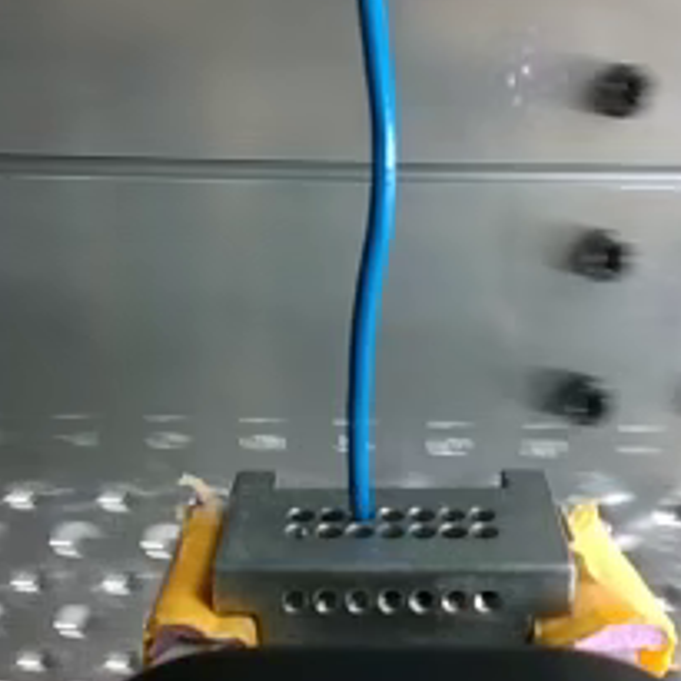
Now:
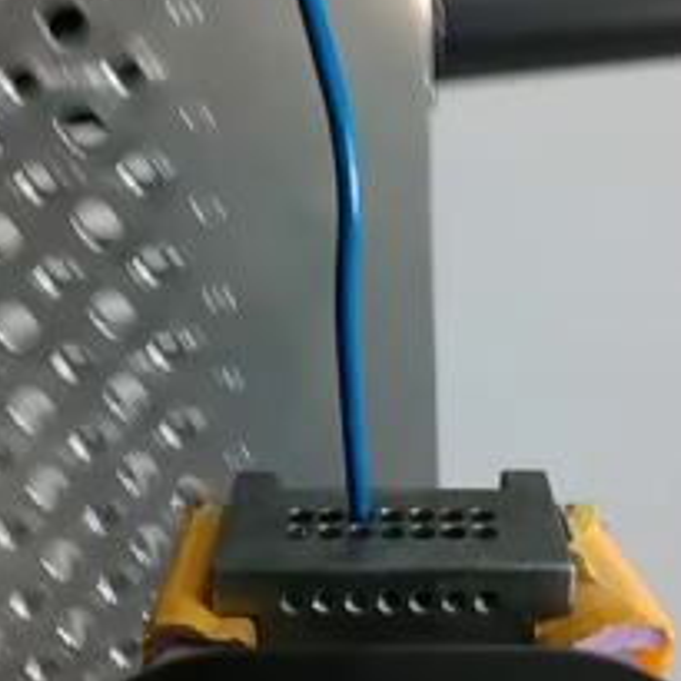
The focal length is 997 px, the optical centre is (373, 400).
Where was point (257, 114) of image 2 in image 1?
out of view
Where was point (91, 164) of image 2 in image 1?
out of view
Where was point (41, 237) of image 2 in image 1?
out of view
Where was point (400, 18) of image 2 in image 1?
out of view
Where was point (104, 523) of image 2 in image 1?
out of view
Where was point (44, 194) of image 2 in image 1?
out of view
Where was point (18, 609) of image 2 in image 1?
out of view
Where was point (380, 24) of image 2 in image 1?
out of view
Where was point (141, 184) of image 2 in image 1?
out of view
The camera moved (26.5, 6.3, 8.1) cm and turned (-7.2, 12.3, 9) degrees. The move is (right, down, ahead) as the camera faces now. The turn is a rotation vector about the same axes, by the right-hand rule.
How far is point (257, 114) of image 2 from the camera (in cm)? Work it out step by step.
Match in image 1: out of view, so can't triangulate
Depth by eye ≈ 20.4 cm
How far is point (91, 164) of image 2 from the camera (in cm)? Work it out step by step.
Match in image 1: out of view, so can't triangulate
Depth by eye ≈ 20.1 cm
